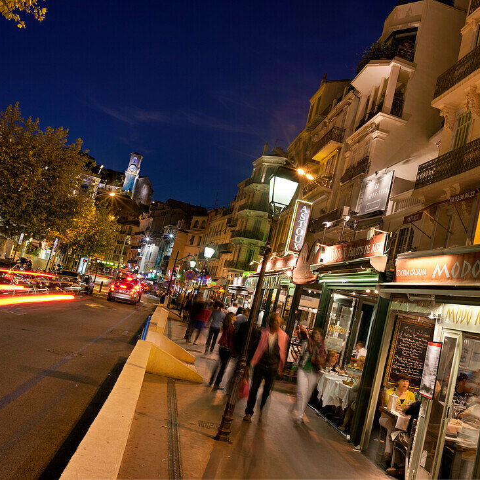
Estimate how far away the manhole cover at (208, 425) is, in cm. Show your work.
Opposite edges: (197, 423), (218, 426)
Real size ≈ 35.9 cm
Size in the image = √((218 - 197)² + (426 - 423)²) = 21 px
Focal length ≈ 530 px
Distance from the camera = focal length × real size / size in the image = 530 × 35.9 / 21 = 906.0 cm
